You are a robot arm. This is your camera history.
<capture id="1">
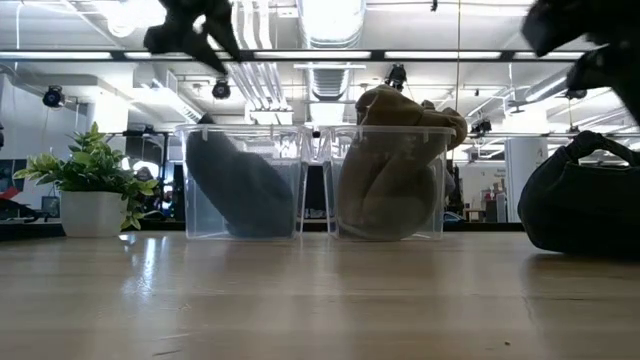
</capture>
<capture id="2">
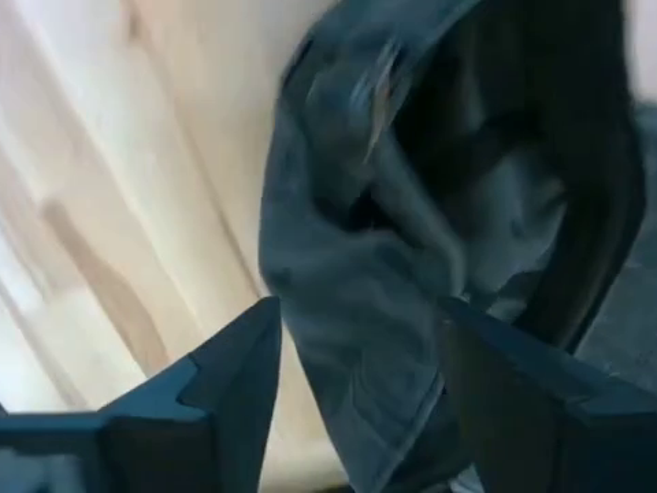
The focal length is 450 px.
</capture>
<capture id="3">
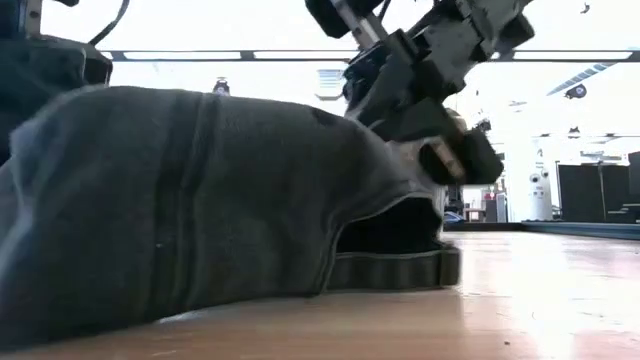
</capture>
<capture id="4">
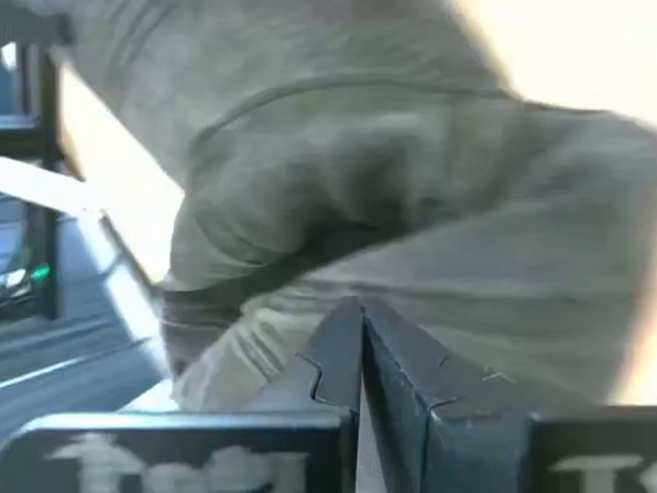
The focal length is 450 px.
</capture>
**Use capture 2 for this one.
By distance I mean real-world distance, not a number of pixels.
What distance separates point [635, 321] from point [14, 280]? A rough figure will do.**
roughly 0.30 m

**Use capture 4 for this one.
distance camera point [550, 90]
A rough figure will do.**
That's 0.13 m.

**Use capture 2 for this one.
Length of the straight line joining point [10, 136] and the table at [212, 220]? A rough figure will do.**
~0.10 m

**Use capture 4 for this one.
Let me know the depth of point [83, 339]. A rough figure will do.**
About 2.71 m.

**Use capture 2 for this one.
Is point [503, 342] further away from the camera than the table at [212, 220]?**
no

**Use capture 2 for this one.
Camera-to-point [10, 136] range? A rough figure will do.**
About 0.19 m from the camera.

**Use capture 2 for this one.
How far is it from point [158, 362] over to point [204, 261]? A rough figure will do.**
I get 0.06 m.

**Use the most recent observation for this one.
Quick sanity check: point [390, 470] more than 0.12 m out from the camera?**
no

